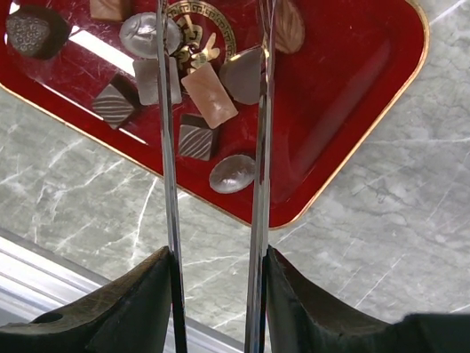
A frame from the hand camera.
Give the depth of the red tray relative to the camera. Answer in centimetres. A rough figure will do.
21 cm
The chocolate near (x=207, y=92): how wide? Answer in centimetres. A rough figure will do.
2 cm
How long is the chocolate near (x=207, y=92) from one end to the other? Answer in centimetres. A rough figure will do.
4 cm
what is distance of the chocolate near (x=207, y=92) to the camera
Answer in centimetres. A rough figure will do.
22 cm
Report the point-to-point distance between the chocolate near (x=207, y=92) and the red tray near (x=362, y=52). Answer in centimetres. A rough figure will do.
10 cm
